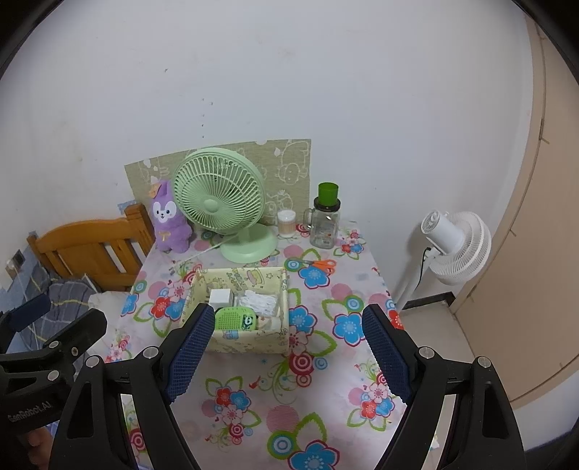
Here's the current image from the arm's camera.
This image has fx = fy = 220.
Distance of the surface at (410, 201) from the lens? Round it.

It's roughly 0.73 meters from the lens.

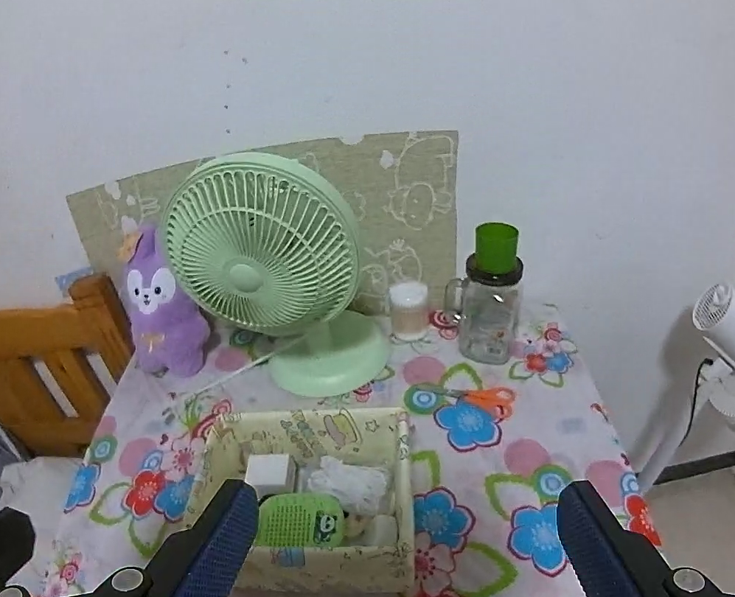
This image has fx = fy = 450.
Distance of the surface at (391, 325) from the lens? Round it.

It's roughly 0.67 meters from the lens.

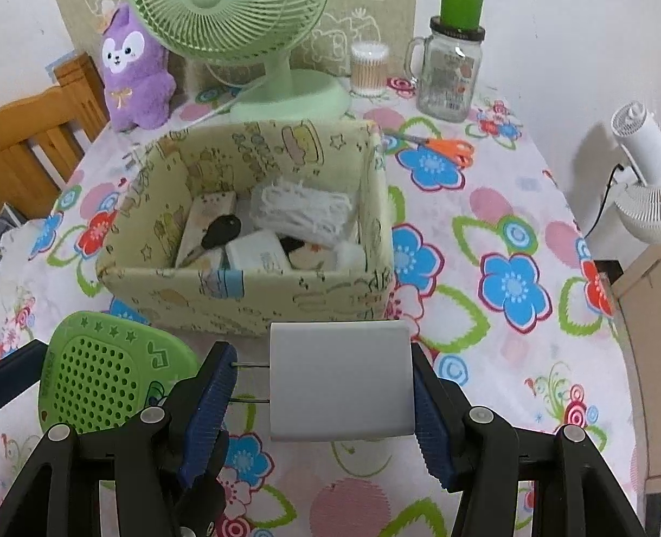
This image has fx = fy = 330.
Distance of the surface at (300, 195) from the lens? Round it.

It's roughly 0.28 meters from the lens.

